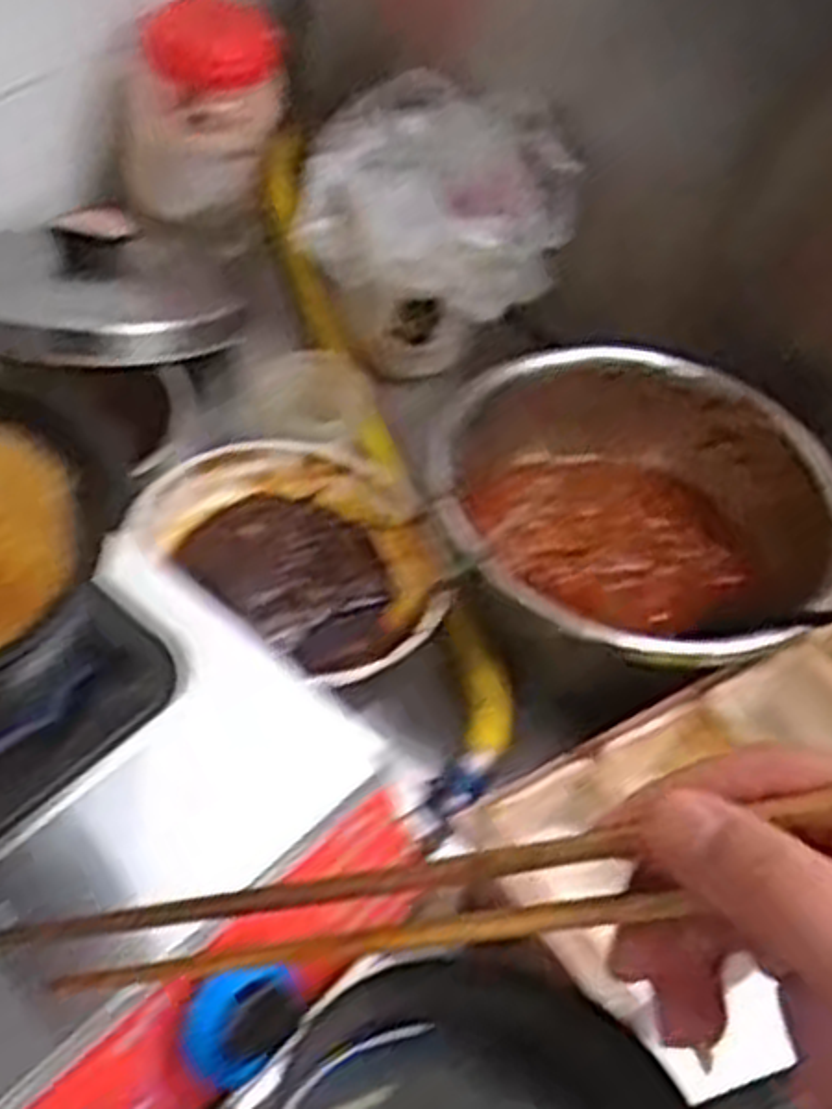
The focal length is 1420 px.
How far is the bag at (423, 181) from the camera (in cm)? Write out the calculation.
Edges: (308, 156), (574, 233)
Physical size ≈ 17.7 cm
Size in pixels = √((574 − 308)² + (233 − 156)²) = 277 px
Depth = focal length × physical size ÷ size in pixels = 1420 × 17.7 ÷ 277 = 90.7 cm
